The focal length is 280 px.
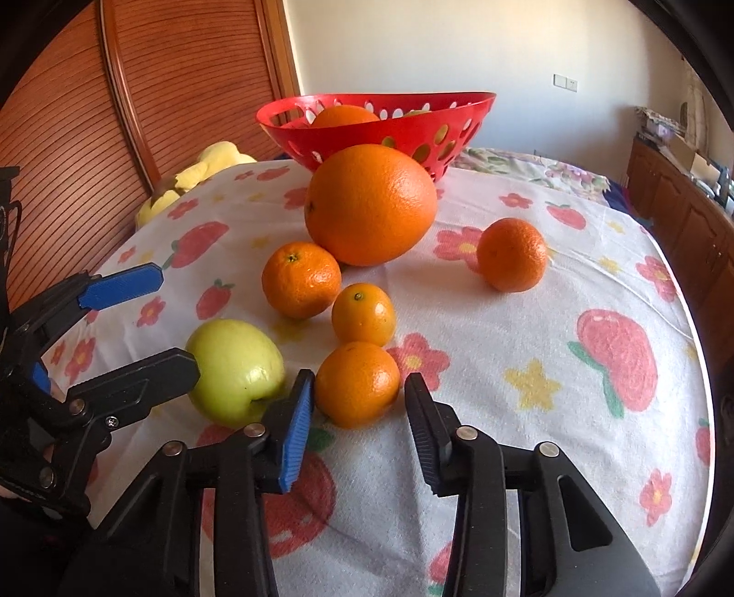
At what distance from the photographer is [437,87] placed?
56.58 inches

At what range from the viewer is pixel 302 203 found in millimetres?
278

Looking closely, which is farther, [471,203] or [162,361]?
[471,203]

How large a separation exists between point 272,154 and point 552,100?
1.762 meters

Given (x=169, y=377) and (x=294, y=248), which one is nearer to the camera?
(x=169, y=377)

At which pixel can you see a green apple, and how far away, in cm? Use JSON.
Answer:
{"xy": [235, 370], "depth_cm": 10.3}

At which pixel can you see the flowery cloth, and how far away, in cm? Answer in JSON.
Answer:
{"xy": [505, 322], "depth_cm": 15.1}

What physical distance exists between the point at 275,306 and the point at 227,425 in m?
0.072

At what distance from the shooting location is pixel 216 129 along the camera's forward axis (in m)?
0.777

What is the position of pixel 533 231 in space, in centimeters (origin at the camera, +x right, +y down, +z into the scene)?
(10.3, -4.3, 14.1)

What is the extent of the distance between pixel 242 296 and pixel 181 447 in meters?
0.139

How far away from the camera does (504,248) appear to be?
5.71 inches

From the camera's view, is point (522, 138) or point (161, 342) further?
point (522, 138)

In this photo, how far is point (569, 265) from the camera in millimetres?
176

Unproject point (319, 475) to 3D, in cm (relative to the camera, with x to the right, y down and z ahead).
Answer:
(-1.8, 7.6, 10.7)

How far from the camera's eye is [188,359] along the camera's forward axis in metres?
0.084

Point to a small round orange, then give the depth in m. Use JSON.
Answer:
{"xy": [357, 384], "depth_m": 0.104}

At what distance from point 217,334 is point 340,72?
2.240 metres

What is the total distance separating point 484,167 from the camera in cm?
92.9

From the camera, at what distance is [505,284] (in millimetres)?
152
